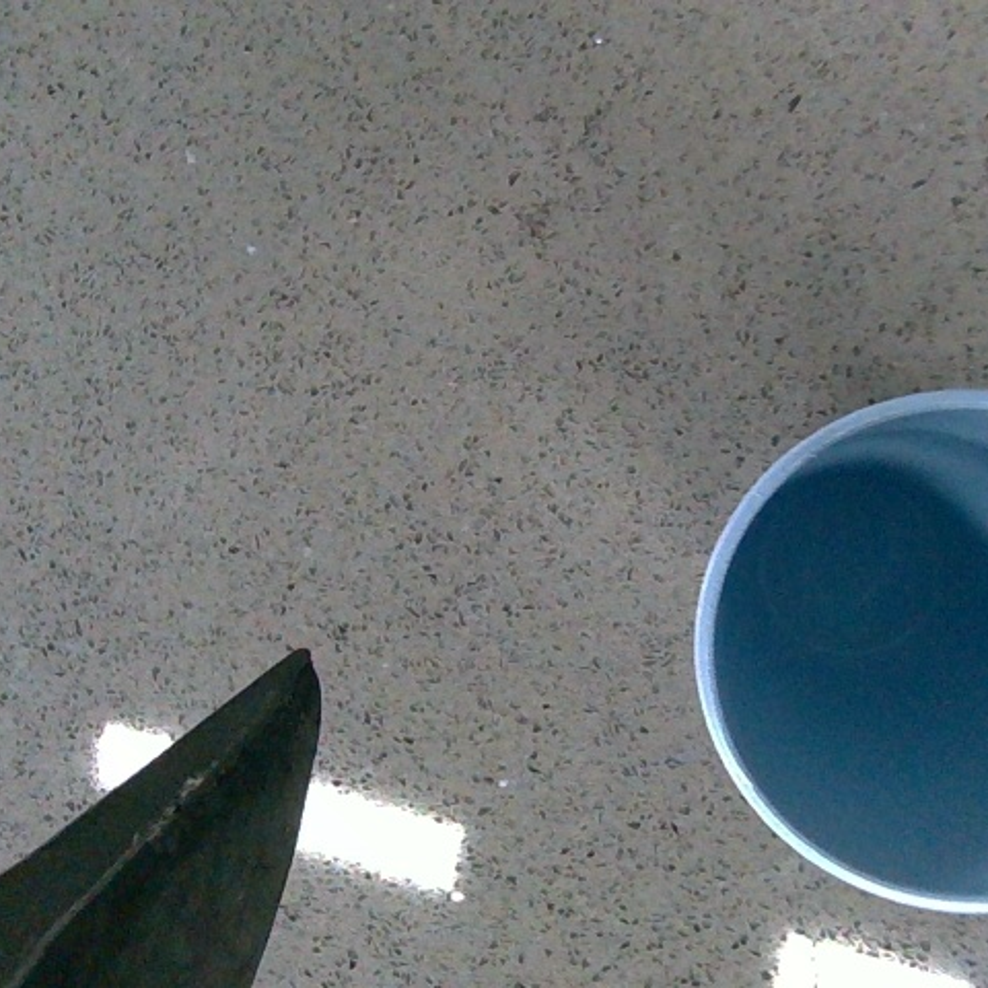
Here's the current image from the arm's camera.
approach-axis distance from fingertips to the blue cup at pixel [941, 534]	4.2 in.
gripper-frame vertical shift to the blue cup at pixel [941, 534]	Down: 1.8 in.
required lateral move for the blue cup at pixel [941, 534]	Right.
